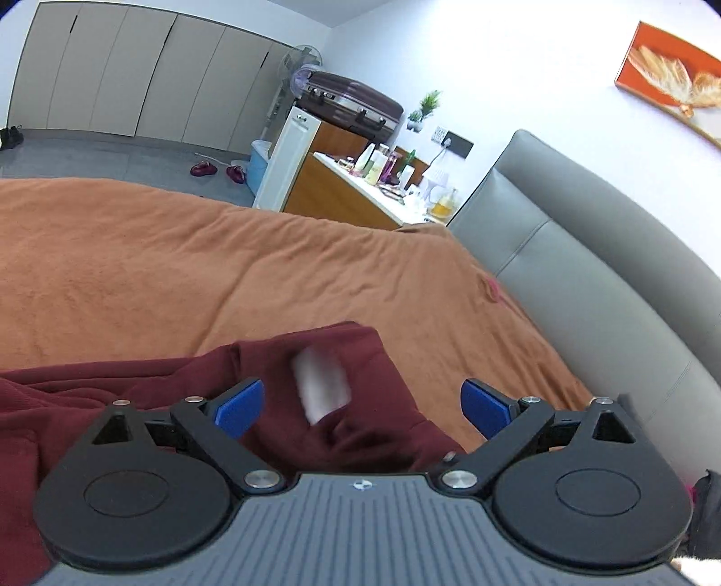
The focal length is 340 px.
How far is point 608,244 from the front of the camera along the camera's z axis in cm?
72.9

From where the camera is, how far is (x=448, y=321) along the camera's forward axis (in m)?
0.584

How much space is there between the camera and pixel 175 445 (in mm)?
80

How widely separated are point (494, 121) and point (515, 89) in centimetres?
17.5

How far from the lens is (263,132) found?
246.5cm

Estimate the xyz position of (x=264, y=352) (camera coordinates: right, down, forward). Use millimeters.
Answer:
(-87, 50, 302)

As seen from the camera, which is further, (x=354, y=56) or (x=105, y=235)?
(x=354, y=56)

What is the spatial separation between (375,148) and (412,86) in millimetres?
532

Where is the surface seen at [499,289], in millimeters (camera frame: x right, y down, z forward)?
(371, -24, 824)

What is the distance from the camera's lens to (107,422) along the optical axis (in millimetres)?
70

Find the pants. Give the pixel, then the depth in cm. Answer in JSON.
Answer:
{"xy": [361, 361], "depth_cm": 33.3}

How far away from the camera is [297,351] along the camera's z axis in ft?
1.037

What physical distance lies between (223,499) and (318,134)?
159.0cm

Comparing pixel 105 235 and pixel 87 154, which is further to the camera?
pixel 87 154

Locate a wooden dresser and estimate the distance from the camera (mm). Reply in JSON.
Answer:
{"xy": [342, 194], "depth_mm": 1259}

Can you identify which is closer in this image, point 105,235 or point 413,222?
point 105,235

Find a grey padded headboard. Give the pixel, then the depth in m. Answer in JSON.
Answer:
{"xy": [586, 253], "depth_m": 0.765}

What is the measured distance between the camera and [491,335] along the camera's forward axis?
23.82 inches

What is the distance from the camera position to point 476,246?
1.003m

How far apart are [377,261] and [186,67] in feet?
8.080

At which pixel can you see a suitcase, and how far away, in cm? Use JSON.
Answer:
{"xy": [351, 104], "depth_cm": 136.3}
